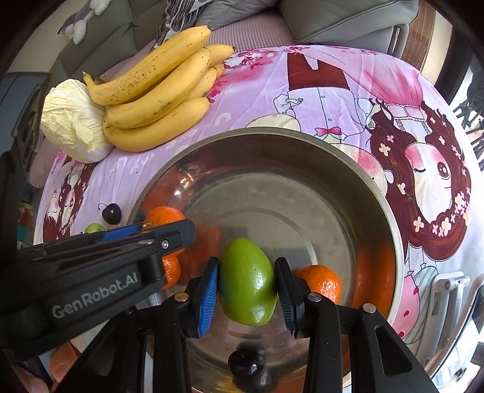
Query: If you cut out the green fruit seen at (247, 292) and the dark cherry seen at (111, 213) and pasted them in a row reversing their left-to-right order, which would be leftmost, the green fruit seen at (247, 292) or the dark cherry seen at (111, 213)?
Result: the green fruit
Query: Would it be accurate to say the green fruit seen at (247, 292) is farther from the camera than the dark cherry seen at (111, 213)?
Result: no
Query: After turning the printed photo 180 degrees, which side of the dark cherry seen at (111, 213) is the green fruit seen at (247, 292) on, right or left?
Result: left
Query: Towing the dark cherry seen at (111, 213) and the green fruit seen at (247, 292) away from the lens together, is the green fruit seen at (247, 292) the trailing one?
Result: yes
